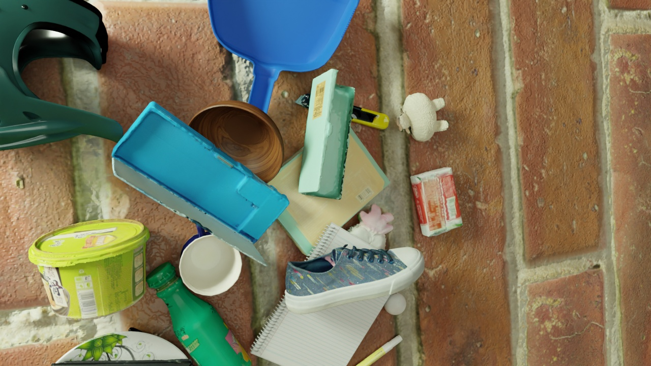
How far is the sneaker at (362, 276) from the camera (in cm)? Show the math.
Opposite edges: (285, 288), (423, 258)
Real span parallel to the image plane ≈ 22.0 cm
Span in pixels = √((423 − 285)² + (288 − 258)²) = 141 px
Focal length ≈ 470 px
Distance = focal length × real span ÷ span in pixels = 470 × 22.0 ÷ 141 = 73.3 cm
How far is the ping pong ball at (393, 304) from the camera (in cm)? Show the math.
Opposite edges: (384, 305), (406, 305)
Real span parallel to the image plane ≈ 3.9 cm
Span in pixels = 406 − 384 = 22 px
Distance = focal length × real span ÷ span in pixels = 470 × 3.9 ÷ 22 = 83.3 cm
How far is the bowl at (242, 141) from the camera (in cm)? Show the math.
Opposite edges: (200, 110), (280, 168)
Real span parallel to the image plane ≈ 15.0 cm
Span in pixels = √((280 − 200)² + (168 − 110)²) = 99 px
Distance = focal length × real span ÷ span in pixels = 470 × 15.0 ÷ 99 = 71.2 cm
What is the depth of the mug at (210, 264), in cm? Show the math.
Opposite edges: (181, 250), (234, 283)
Real span parallel to the image plane ≈ 9.4 cm
Span in pixels = √((234 − 181)² + (283 − 250)²) = 62 px
Distance = focal length × real span ÷ span in pixels = 470 × 9.4 ÷ 62 = 71.3 cm
